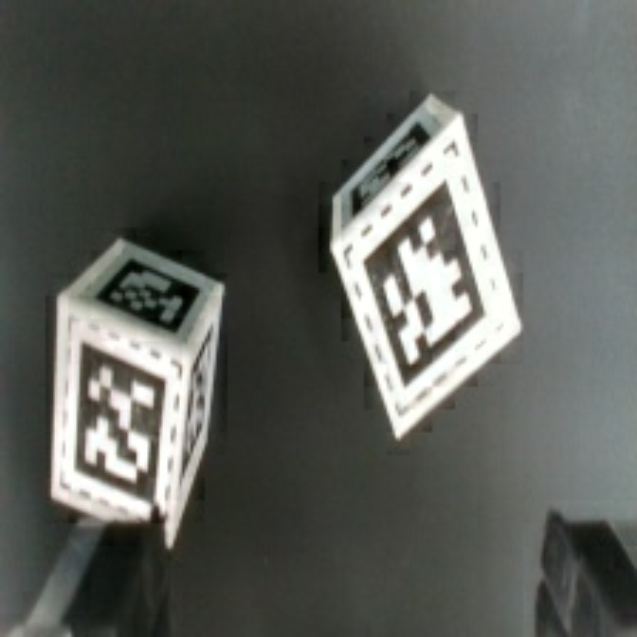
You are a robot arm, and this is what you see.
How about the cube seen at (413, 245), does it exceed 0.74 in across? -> yep
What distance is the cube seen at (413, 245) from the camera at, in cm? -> 9.7
